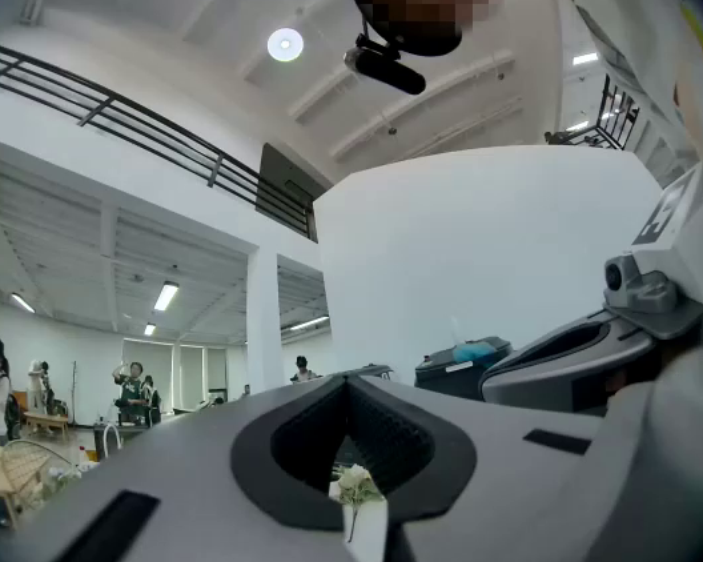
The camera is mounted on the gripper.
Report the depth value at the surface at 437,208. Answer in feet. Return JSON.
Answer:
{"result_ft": 6.9}
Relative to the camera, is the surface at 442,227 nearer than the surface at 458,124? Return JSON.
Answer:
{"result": true}
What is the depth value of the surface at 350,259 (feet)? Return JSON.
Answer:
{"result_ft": 8.3}
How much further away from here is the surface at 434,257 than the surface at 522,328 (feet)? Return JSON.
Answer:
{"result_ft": 1.9}
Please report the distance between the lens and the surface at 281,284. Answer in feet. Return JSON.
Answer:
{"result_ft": 10.9}
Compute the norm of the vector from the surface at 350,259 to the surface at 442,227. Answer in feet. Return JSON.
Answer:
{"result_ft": 3.8}
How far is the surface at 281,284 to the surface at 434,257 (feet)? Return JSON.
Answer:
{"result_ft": 8.1}
